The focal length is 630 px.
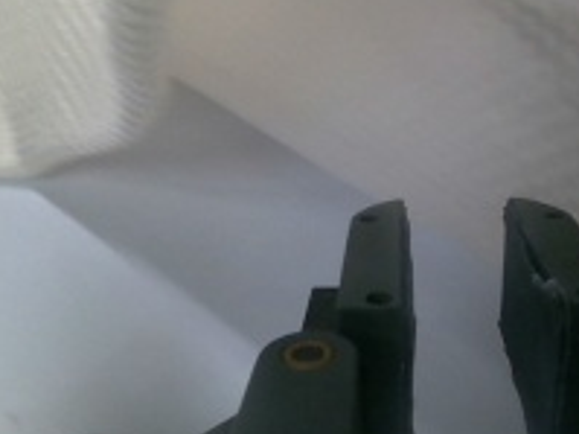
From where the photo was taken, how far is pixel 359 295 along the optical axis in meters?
0.077

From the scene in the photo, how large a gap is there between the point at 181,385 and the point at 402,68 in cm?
9.6

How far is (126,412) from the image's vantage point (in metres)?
0.163

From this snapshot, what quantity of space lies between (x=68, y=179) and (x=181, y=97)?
0.046 m

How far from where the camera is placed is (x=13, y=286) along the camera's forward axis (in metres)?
0.205

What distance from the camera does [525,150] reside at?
0.134 metres

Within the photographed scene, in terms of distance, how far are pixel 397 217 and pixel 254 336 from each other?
73 mm

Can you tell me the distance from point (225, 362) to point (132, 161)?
88 millimetres

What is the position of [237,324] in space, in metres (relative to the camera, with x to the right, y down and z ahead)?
(-0.012, 0.027, 0.165)

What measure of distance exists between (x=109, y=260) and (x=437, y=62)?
4.36 inches

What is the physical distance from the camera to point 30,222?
0.220 metres

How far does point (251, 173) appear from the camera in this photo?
196 millimetres

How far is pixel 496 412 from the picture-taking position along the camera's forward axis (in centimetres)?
12.6

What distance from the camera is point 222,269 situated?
0.582 feet

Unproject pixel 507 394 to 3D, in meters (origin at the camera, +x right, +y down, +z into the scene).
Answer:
(0.046, 0.037, 0.127)

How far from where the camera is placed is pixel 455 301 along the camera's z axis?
13.9 centimetres

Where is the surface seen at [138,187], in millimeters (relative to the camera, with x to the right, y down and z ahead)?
(-46, -9, 210)

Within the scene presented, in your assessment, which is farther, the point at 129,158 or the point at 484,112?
the point at 129,158

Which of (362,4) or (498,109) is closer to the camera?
(498,109)

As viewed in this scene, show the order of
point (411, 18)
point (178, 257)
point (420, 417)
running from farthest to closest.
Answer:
point (178, 257) → point (411, 18) → point (420, 417)

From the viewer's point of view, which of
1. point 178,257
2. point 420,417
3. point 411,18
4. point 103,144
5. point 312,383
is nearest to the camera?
point 312,383

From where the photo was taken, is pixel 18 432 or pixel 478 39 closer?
pixel 478 39

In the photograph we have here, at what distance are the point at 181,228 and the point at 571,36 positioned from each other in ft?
0.396
